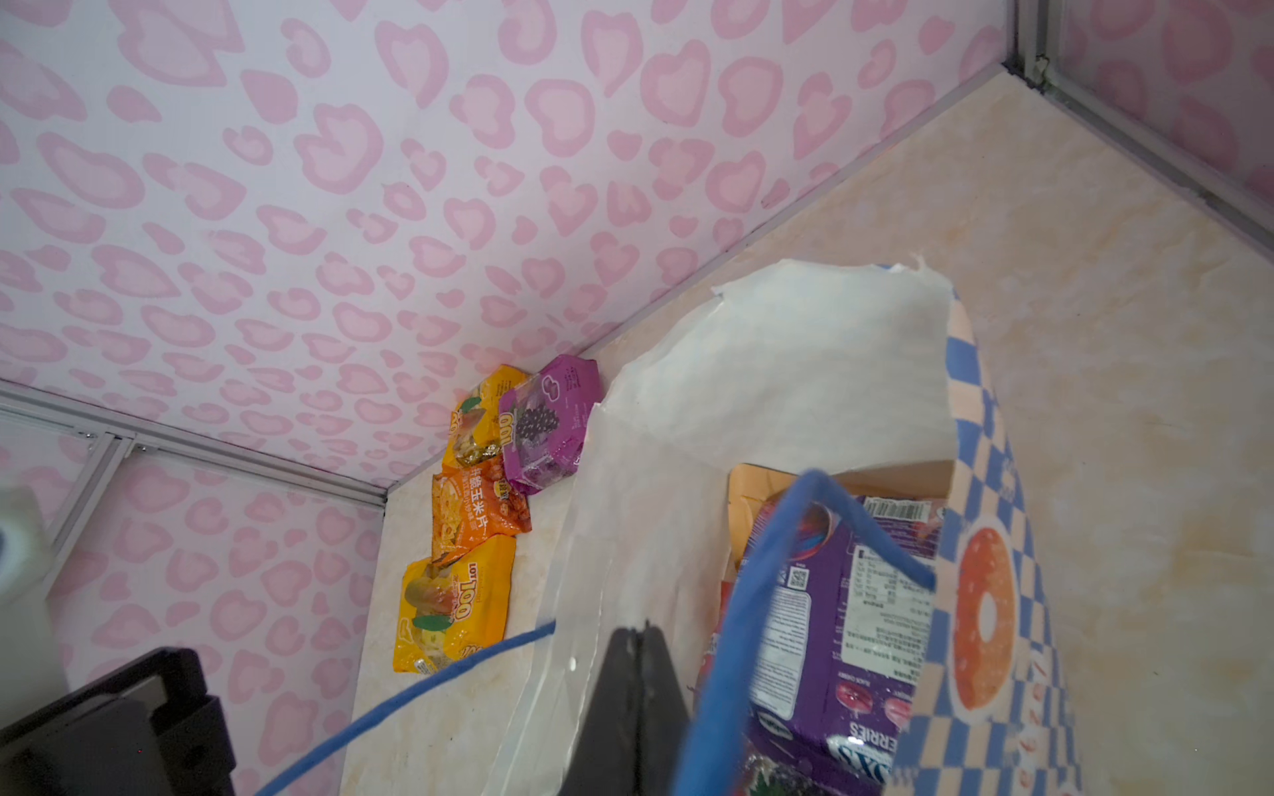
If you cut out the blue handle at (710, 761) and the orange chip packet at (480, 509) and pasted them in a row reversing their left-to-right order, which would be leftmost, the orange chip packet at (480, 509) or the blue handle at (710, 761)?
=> The blue handle
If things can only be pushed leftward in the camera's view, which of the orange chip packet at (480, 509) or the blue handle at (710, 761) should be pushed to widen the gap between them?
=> The orange chip packet
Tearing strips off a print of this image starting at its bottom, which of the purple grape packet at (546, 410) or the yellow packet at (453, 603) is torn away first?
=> The yellow packet
